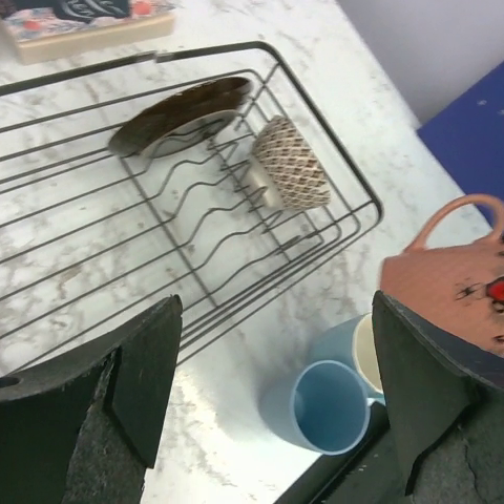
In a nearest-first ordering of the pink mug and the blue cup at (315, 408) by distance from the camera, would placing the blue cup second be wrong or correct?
Correct

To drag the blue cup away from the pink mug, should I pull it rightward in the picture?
No

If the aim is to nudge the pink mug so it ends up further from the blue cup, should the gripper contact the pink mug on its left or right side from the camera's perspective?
Left

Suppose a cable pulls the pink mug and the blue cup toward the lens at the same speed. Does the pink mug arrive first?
Yes

